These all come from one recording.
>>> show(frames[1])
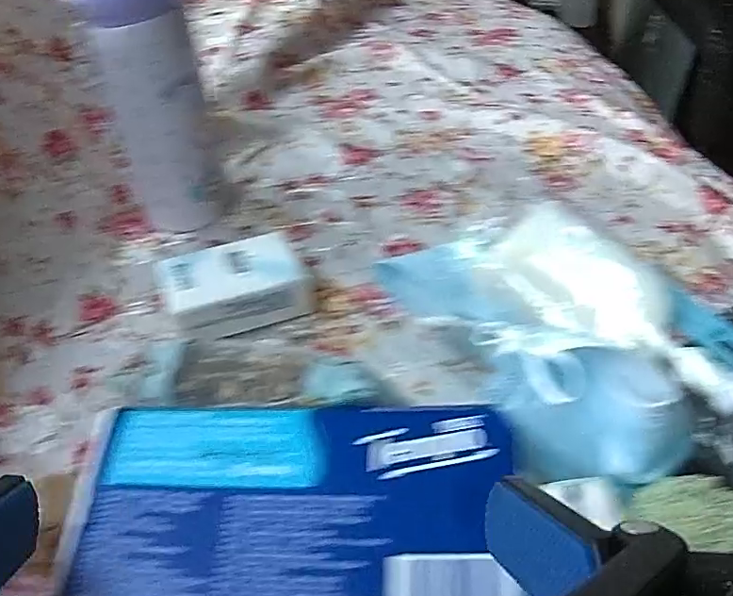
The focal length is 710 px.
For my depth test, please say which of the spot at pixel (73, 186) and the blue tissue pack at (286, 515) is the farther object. The spot at pixel (73, 186)
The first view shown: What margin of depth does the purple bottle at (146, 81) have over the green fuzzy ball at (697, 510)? 16.4 centimeters
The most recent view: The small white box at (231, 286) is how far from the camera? 34.4 centimeters
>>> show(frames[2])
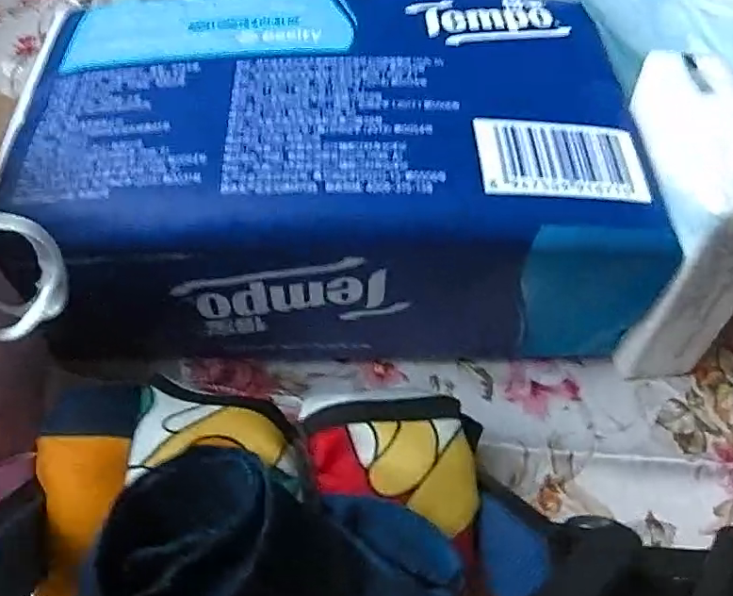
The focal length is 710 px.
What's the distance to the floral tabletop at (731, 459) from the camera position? 17.0 centimeters
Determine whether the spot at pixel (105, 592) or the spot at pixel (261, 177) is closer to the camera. The spot at pixel (105, 592)
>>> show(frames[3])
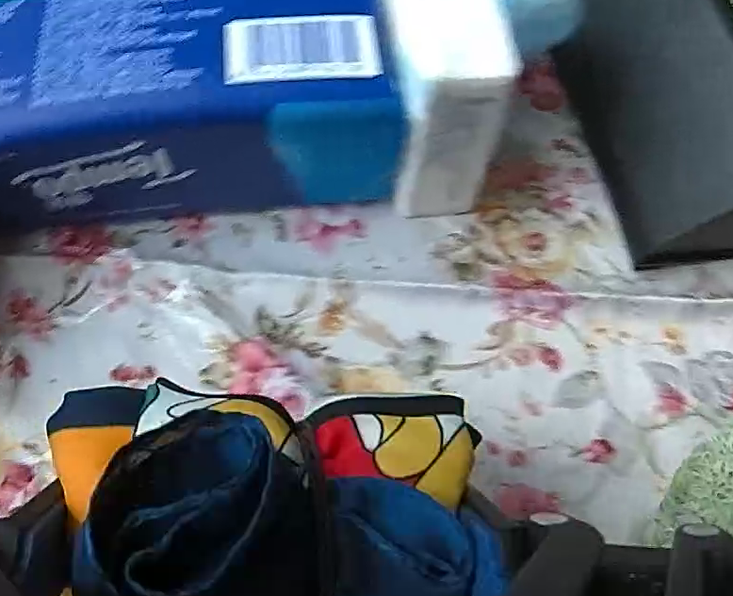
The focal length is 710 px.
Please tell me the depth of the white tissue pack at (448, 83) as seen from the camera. 16.0 centimeters
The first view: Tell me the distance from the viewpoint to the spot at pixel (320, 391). 25.5 centimeters
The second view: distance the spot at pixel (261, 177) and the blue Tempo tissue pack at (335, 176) 1.5 centimeters
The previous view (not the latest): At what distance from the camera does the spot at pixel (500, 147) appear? 14.6 centimeters
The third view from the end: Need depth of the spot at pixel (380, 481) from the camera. 22.3 centimeters
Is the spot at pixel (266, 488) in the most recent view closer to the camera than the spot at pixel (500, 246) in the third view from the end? Yep
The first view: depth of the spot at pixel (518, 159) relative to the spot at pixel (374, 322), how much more 11.3 centimeters
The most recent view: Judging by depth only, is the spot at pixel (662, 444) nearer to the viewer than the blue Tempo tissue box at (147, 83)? Nope
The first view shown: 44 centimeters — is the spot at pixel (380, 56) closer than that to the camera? Nope
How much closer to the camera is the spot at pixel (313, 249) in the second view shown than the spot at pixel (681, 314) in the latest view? 7.8 centimeters
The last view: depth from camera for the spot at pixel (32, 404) 19.1 centimeters
